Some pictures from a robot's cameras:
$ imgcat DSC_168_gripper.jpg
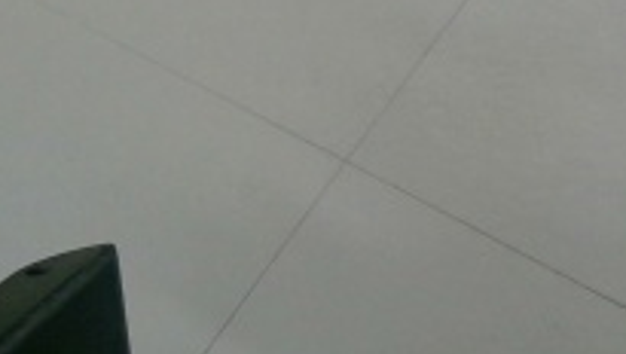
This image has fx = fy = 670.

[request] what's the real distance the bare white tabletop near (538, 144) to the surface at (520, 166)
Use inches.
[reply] 0.3
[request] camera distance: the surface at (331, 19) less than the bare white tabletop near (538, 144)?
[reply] no
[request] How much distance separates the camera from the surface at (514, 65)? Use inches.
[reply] 7.8
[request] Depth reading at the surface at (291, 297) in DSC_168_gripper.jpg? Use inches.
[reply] 7.0
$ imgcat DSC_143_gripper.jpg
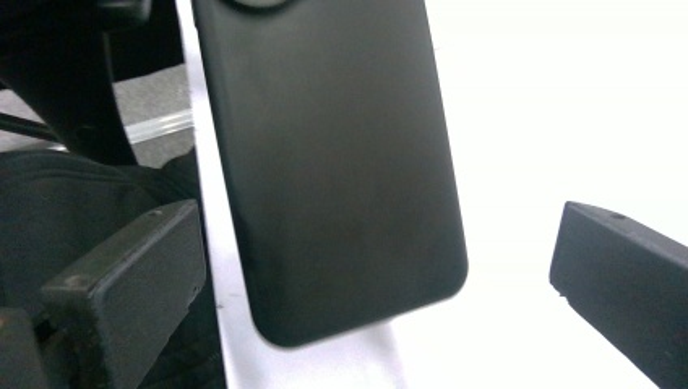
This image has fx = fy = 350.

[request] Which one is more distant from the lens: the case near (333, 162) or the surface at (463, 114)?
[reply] surface at (463, 114)
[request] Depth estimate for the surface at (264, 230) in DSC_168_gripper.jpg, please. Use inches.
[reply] 7.5
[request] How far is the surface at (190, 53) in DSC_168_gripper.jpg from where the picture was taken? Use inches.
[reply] 8.9
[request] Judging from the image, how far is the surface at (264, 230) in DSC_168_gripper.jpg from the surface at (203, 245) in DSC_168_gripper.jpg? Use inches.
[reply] 0.7
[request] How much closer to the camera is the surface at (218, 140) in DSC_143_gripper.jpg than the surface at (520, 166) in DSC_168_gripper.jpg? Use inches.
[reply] 3.6
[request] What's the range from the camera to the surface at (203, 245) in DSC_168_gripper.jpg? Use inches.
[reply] 7.5
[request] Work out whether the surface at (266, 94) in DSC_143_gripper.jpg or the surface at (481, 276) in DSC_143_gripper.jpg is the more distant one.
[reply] surface at (481, 276) in DSC_143_gripper.jpg
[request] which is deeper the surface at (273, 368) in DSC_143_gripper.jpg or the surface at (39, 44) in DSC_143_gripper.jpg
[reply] surface at (39, 44) in DSC_143_gripper.jpg
